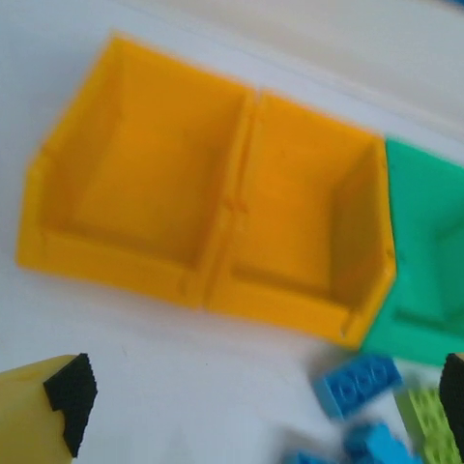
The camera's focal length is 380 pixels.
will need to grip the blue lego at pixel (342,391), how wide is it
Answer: about 3.1cm
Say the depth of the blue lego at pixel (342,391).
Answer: about 27.5cm
